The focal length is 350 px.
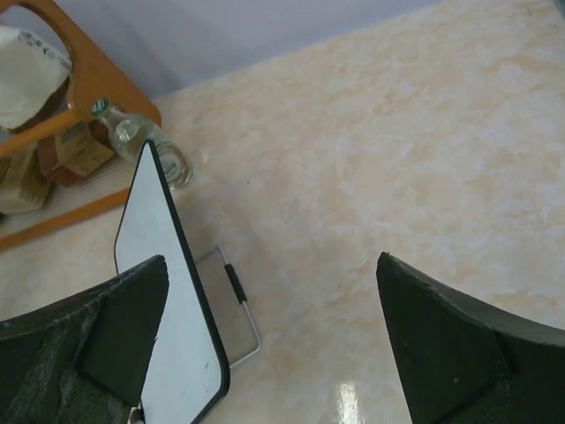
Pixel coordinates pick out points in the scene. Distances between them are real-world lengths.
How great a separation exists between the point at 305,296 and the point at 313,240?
0.225 ft

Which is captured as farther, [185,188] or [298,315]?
[185,188]

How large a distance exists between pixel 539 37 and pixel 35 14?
0.670 metres

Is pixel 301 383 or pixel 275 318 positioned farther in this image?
pixel 275 318

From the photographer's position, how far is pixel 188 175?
1.750ft

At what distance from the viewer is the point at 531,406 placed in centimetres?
6.1

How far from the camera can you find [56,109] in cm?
47.9

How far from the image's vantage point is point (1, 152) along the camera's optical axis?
48.2 cm

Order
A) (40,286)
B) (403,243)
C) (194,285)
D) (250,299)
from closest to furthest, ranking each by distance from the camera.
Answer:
(194,285)
(403,243)
(250,299)
(40,286)

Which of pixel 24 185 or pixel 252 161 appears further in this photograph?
pixel 24 185

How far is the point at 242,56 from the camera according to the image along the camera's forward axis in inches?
24.15

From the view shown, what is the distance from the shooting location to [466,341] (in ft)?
0.263

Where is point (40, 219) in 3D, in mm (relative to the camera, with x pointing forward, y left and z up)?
(630, 446, -8)

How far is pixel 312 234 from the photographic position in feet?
1.408

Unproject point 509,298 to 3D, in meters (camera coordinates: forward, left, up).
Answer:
(0.326, -0.217, -0.079)

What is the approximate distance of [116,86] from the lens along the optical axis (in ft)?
1.749

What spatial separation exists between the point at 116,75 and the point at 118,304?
0.551 metres

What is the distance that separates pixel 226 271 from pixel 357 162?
22.1cm

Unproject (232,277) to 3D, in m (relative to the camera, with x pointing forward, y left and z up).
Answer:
(0.439, 0.063, -0.080)

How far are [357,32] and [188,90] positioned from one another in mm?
319

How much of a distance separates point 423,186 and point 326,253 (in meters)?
0.138

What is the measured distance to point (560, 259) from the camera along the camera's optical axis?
1.066 feet

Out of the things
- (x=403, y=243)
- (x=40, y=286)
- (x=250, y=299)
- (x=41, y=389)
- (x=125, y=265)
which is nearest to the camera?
(x=41, y=389)
